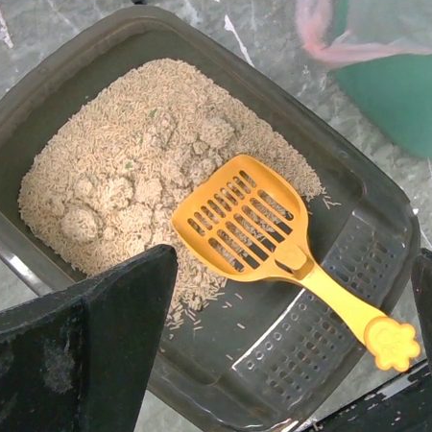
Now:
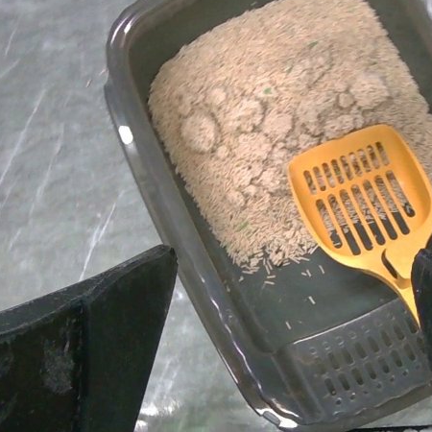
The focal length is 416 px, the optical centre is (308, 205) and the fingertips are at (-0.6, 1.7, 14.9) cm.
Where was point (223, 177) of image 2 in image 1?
[118, 254]
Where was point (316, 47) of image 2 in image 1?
[157, 114]
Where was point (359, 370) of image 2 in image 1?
[294, 362]
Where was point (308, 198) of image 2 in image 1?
[200, 241]
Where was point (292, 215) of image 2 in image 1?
[194, 261]
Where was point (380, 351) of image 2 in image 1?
[305, 338]
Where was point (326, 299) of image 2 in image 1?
[254, 319]
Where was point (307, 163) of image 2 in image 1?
[188, 212]
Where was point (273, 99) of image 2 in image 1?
[136, 170]
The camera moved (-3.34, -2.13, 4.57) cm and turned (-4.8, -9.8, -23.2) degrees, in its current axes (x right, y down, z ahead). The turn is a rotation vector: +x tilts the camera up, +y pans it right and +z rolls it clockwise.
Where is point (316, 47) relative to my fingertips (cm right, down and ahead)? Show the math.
Match in image 1: (157, 114)
Lens distortion: small
Corrected for the turn = (157, 114) rotated by (4.8, 9.8, 23.2) degrees = (282, 44)
Parallax in x = 282 - 316 = -34 px
Pixels from centre = 282 - 308 = -26 px
Depth = (focal length × move right - pixels from centre × move ahead) / parallax = (416 × (-3.34) - (-26) × 4.57) / (-34) = (-1389.44 - (-118.82)) / (-34) = -1270.62 / (-34) = 37.4 cm
Right of the camera = (x - centre x) × depth / focal length = (316 - 308) × 37.4 / 416 = 0.7 cm
Down from the camera = (y - centre y) × depth / focal length = (47 - 205) × 37.4 / 416 = -14.2 cm
From the fingertips = (right, down, depth) - fingertips = (0.7, -14.2, 37.4) - (-0.6, 1.7, 14.9) = (1.3, -15.9, 22.5) cm
Between the fingers? no
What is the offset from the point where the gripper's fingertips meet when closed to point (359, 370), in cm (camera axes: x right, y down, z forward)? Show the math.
Match in image 1: (294, 362)
Lens distortion: small
Corrected for the turn = (294, 362) rotated by (4.8, 9.8, 23.2) degrees = (311, 320)
Parallax in y = 320 - 370 = -50 px
Pixels from centre = 320 - 205 = 115 px
Depth = (focal length × move down - pixels from centre × move ahead) / parallax = (416 × (-2.13) - 115 × 4.57) / (-50) = (-886.08 - 525.55) / (-50) = -1411.63 / (-50) = 28.2 cm
Right of the camera = (x - centre x) × depth / focal length = (359 - 308) × 28.2 / 416 = 3.5 cm
Down from the camera = (y - centre y) × depth / focal length = (370 - 205) × 28.2 / 416 = 11.2 cm
From the fingertips = (right, down, depth) - fingertips = (3.5, 11.2, 28.2) - (-0.6, 1.7, 14.9) = (4.1, 9.5, 13.3) cm
Between the fingers? no
